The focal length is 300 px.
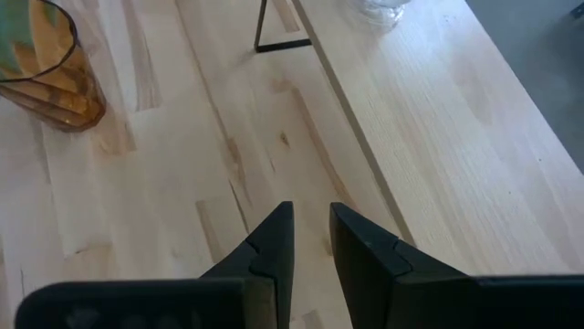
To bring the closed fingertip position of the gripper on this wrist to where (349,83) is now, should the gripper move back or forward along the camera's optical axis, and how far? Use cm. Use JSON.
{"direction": "forward", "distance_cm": 14.0}

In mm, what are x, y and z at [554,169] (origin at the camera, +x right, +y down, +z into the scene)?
(240, 3, 266)

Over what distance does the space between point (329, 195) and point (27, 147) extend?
34.2 centimetres

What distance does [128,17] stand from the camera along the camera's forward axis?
1.309 feet

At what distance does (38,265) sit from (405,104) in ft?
1.221

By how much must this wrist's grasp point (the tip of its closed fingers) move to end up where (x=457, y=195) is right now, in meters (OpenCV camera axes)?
(0.122, 0.004, 0.124)

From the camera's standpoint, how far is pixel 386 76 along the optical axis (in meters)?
0.260

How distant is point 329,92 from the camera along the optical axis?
16.77 inches

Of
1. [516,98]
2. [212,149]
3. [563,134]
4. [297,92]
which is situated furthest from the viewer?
[563,134]

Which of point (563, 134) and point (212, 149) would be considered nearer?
point (212, 149)

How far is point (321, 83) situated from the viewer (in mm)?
429

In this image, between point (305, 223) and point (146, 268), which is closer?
point (146, 268)

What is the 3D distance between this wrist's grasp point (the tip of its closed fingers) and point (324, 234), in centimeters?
25.1

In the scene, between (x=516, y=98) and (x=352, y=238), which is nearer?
(x=352, y=238)

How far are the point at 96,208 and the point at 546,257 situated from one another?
415mm

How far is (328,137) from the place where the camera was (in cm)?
39.9

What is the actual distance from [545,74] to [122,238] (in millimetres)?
2439

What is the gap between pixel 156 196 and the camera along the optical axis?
1.070 ft

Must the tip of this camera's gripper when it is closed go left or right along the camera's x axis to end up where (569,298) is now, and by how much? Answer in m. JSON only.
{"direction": "right", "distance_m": 0.024}

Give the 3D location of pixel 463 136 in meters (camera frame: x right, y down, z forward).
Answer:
(0.149, -0.026, 0.255)

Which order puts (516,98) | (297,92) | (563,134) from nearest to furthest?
(516,98) < (297,92) < (563,134)

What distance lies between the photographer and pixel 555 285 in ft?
0.116

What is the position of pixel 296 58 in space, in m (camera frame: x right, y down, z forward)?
(0.008, -0.159, 0.435)

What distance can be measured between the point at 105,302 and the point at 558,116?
7.739 feet

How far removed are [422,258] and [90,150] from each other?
36.7 cm

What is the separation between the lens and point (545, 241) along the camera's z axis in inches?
9.31

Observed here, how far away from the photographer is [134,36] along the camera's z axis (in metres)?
0.391
